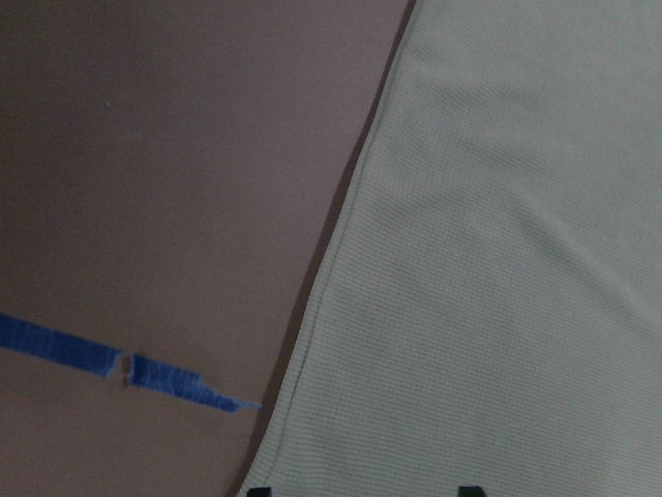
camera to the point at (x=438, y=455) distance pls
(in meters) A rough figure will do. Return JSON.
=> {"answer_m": 0.21}
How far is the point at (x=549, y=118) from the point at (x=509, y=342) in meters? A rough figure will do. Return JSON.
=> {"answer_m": 0.11}
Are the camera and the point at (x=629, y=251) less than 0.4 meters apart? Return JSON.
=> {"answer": true}
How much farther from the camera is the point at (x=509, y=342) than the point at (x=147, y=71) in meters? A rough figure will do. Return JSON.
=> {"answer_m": 0.05}
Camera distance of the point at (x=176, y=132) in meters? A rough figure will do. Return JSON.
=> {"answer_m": 0.18}
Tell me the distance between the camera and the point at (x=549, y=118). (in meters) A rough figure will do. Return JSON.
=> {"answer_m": 0.24}
